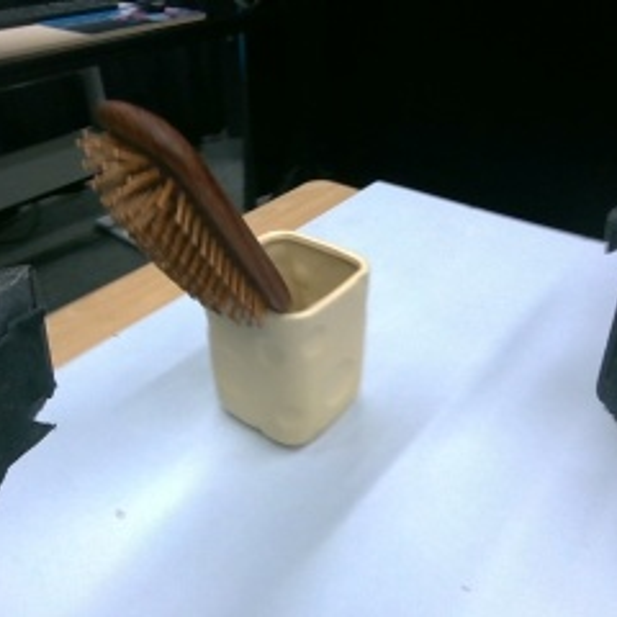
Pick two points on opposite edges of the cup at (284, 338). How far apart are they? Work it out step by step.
Actual size: about 13.5 cm
Edge pixels: (277, 440), (292, 232)
Size in the image = sqrt((292 - 277)^2 + (440 - 232)^2) = 209 px
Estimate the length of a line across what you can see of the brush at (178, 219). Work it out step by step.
Actual size: about 4.5 cm
Edge pixels: (141, 250), (220, 187)
Size in the image = sqrt((220 - 141)^2 + (250 - 187)^2) = 101 px
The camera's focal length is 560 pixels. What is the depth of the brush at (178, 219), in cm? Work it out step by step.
Depth = focal length * actual size / size in the image = 560 * 4.5 / 101 = 25.0 cm
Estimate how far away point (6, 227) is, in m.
2.05
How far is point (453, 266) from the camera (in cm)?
53.7
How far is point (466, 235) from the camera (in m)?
0.58
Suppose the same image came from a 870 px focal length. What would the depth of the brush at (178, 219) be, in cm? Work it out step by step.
Depth = focal length * actual size / size in the image = 870 * 4.5 / 101 = 38.8 cm
